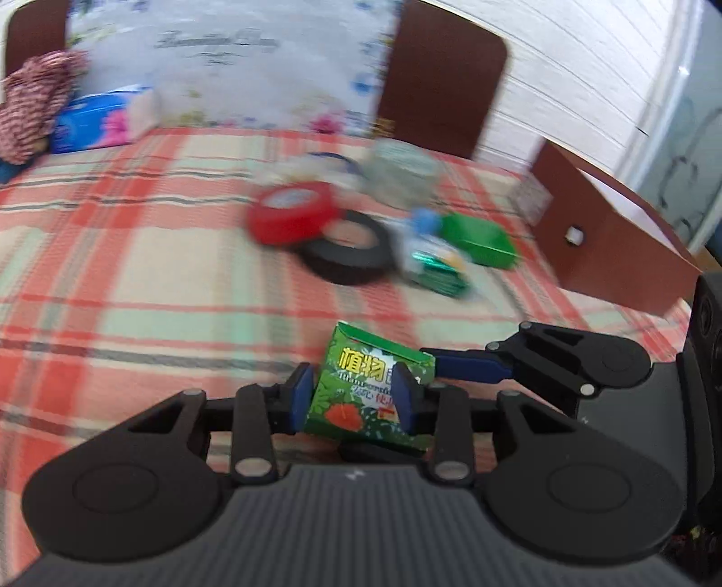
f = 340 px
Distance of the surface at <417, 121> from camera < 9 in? nope
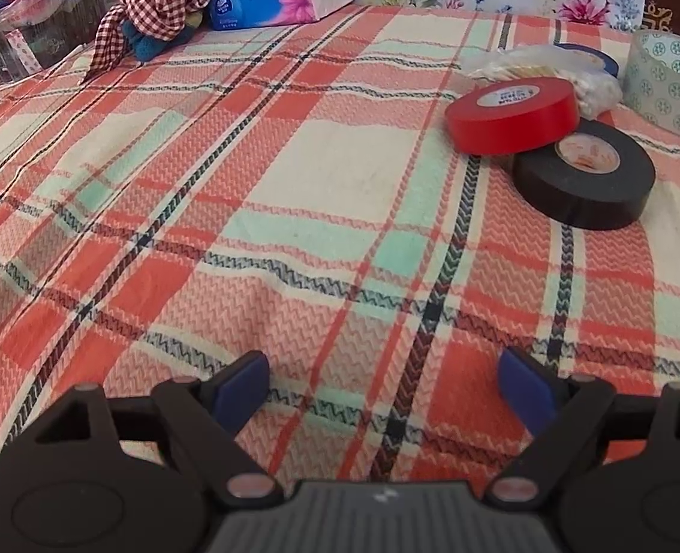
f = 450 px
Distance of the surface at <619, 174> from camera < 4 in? nope
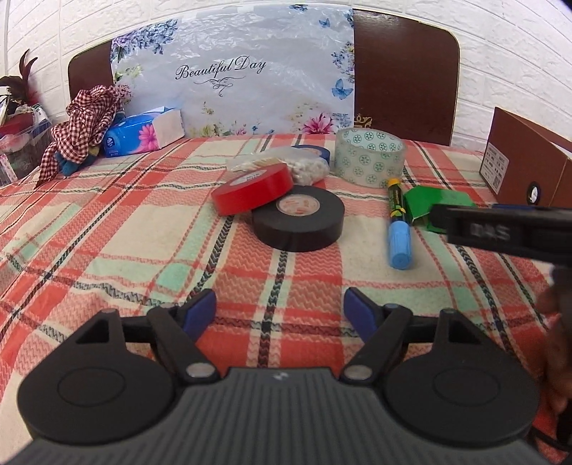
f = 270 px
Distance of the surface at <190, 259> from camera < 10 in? yep
